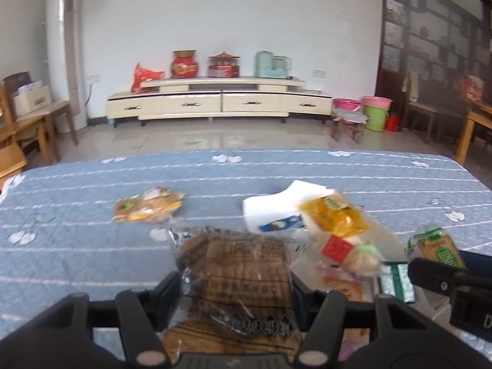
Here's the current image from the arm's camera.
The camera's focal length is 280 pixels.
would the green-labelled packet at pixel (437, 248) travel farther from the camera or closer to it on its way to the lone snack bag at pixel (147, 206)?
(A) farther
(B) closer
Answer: A
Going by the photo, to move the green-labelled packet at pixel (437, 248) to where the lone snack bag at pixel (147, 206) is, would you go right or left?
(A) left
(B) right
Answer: A
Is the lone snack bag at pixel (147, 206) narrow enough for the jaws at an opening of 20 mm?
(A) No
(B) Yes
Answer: A
